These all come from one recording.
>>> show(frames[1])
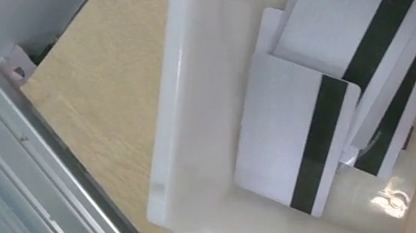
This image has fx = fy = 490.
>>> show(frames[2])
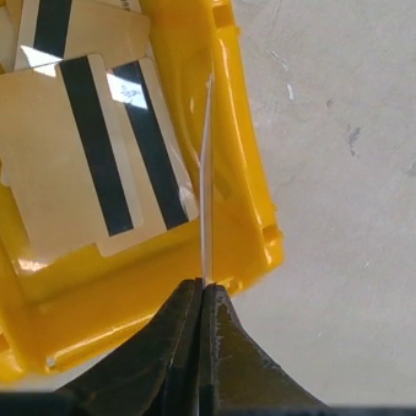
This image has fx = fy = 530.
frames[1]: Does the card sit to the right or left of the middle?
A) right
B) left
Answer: A)
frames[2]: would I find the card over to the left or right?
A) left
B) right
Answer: A)
